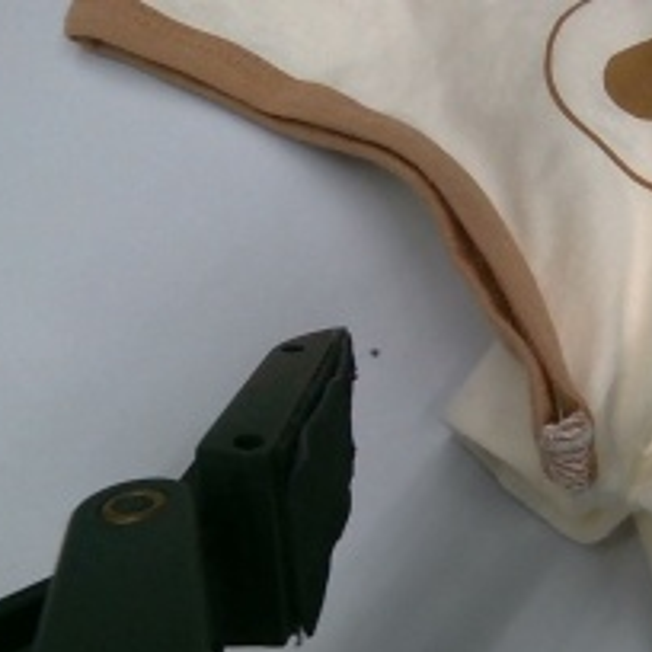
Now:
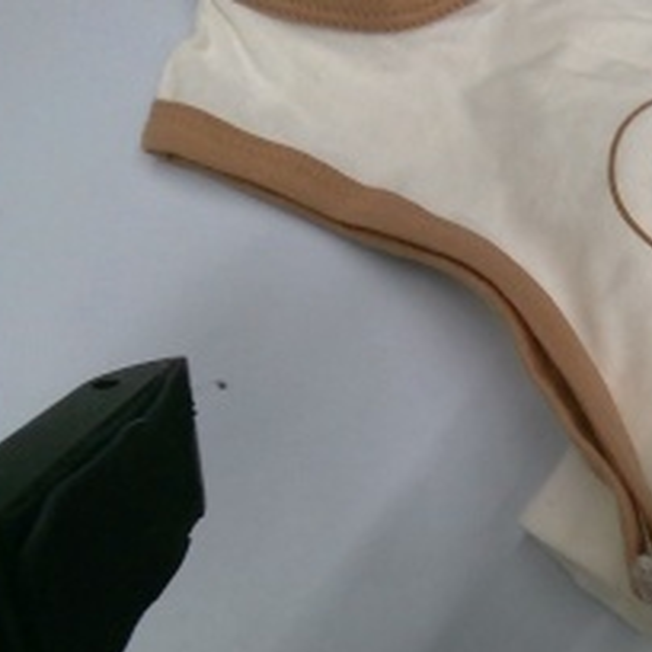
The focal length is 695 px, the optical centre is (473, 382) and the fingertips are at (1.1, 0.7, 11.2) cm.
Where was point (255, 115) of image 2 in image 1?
[187, 5]
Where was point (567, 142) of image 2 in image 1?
[505, 35]
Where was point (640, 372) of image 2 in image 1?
[566, 259]
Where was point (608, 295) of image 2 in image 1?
[538, 183]
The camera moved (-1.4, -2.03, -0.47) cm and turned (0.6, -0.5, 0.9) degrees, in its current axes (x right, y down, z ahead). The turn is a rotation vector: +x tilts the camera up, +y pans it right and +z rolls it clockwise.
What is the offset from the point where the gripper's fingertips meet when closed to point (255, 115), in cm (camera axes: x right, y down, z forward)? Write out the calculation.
In image 1: (187, 5)
Lens distortion: small
Without the rotation = (187, 5) rotated by (-0.6, 0.5, -0.9) degrees = (190, 20)
Disparity in y = 20 − 115 = -95 px
Pixels from centre = 20 − 382 = -362 px
Depth = (focal length × move down − pixels from centre × move ahead) / disparity = (695 × (-2.03) − (-362) × (-0.47)) / (-95) = (-1410.85 − 170.14) / (-95) = -1580.99 / (-95) = 16.6 cm
Right of the camera = (x − centre x) × depth / focal length = (255 − 473) × 16.6 / 695 = -5.2 cm
Down from the camera = (y − centre y) × depth / focal length = (115 − 382) × 16.6 / 695 = -6.4 cm
From the fingertips = (right, down, depth) − fingertips = (-5.2, -6.4, 16.6) − (1.1, 0.7, 11.2) = (-6.3, -7.1, 5.4) cm
Between the fingers? no
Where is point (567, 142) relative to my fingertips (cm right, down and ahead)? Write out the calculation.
In image 1: (505, 35)
Lens distortion: small
Without the rotation = (505, 35) rotated by (-0.6, 0.5, -0.9) degrees = (506, 43)
Disparity in y = 43 − 142 = -99 px
Pixels from centre = 43 − 382 = -339 px
Depth = (focal length × move down − pixels from centre × move ahead) / disparity = (695 × (-2.03) − (-339) × (-0.47)) / (-99) = (-1410.85 − 159.33) / (-99) = -1570.18 / (-99) = 15.9 cm
Right of the camera = (x − centre x) × depth / focal length = (567 − 473) × 15.9 / 695 = 2.2 cm
Down from the camera = (y − centre y) × depth / focal length = (142 − 382) × 15.9 / 695 = -5.5 cm
From the fingertips = (right, down, depth) − fingertips = (2.2, -5.5, 15.9) − (1.1, 0.7, 11.2) = (1.1, -6.2, 4.7) cm
Between the fingers? no
